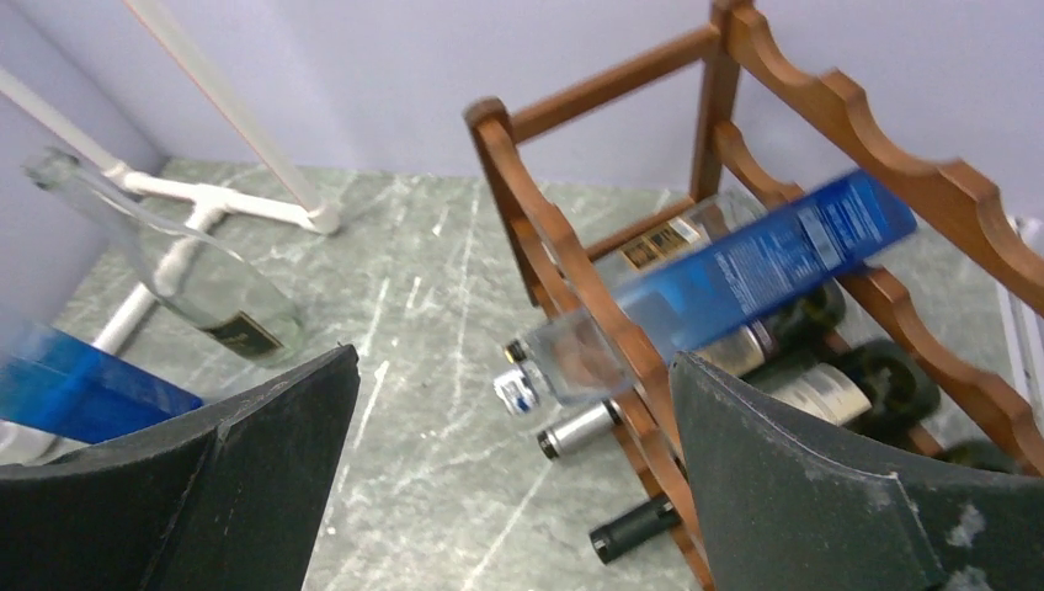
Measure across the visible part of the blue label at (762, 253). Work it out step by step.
Real size ≈ 5.8 cm
Opposite edges: (748, 223), (786, 302)
Size in the image = √((786 - 748)² + (302 - 223)²) = 88 px
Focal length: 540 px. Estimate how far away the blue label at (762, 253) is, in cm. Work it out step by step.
Distance = focal length · real size / size in the image = 540 · 5.8 / 88 = 35.6 cm
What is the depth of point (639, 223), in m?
0.573
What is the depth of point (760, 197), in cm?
46.9
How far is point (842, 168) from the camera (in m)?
0.544
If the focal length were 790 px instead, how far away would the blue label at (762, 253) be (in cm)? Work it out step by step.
Distance = focal length · real size / size in the image = 790 · 5.8 / 88 = 52.1 cm
